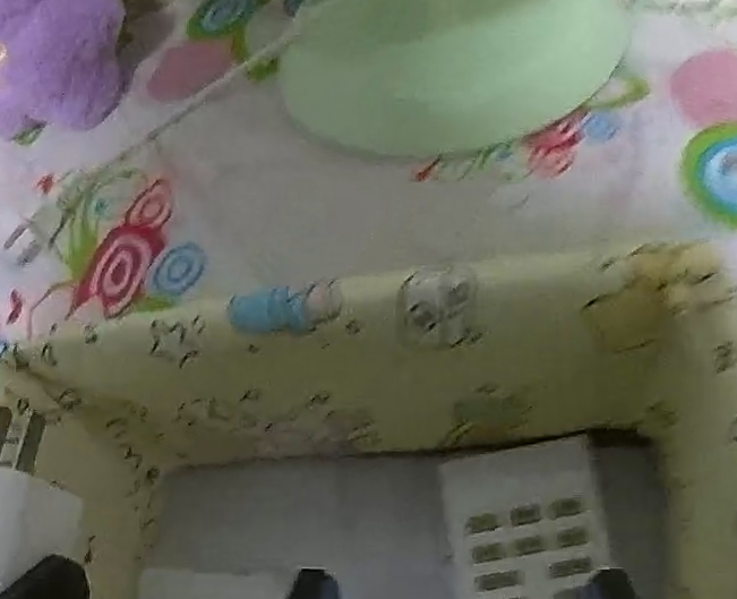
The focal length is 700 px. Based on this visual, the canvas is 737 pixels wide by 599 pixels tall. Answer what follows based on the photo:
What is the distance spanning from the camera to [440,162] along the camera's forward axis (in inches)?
11.56

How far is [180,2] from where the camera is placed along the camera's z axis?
0.43m

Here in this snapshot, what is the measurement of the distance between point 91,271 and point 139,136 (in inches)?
3.40

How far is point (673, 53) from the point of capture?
29.2 cm

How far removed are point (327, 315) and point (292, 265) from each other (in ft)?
0.45

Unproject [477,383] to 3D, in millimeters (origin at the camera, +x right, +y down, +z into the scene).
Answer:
(27, 21, 170)

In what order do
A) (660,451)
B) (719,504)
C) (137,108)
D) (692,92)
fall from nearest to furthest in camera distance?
(719,504), (660,451), (692,92), (137,108)

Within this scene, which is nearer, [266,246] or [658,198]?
[658,198]

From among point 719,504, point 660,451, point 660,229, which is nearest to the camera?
point 719,504

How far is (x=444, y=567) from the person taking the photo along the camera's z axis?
8.01 inches

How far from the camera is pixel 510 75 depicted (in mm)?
290

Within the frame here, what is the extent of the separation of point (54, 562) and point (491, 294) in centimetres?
11.0

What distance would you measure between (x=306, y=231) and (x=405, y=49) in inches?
3.78

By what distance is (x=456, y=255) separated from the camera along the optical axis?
0.879ft

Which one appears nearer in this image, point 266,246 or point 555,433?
point 555,433

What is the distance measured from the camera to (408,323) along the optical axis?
0.502ft

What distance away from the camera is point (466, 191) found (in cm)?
28.2

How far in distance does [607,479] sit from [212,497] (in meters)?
0.13

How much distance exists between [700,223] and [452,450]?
0.425 feet

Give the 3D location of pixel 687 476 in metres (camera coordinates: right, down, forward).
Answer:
(0.075, 0.040, 0.147)

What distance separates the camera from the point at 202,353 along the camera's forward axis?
168 millimetres

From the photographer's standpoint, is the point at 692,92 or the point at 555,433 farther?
the point at 692,92

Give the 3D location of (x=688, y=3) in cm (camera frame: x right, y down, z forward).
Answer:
(15.5, -15.7, 30.6)
